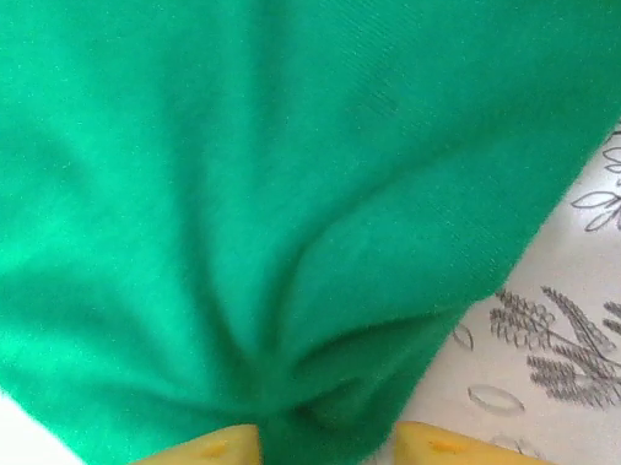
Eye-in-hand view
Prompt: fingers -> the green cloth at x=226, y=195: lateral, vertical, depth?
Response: Left: 20 mm / up: 43 mm / forward: 25 mm

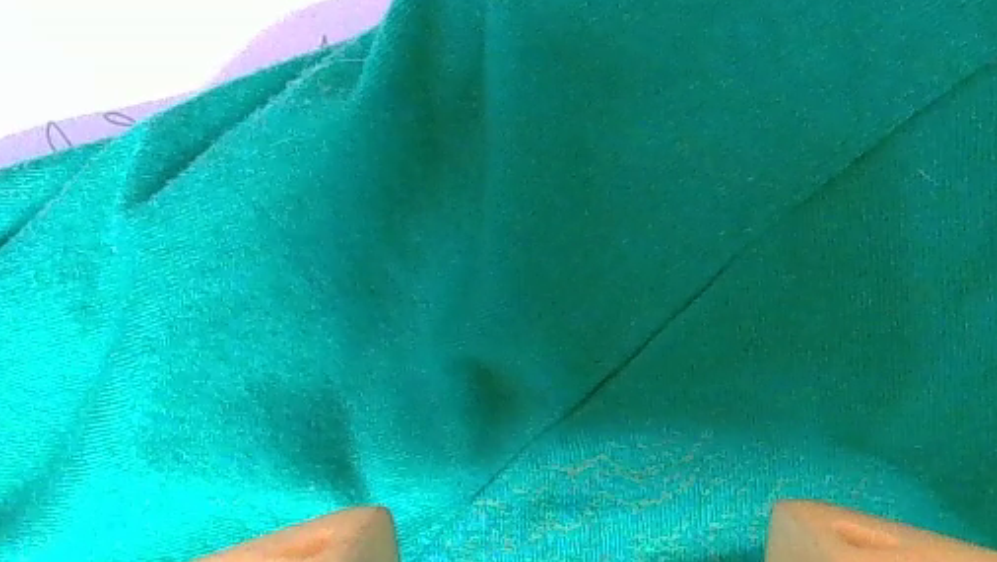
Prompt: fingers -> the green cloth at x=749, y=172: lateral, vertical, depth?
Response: Right: 26 mm / up: 32 mm / forward: 41 mm

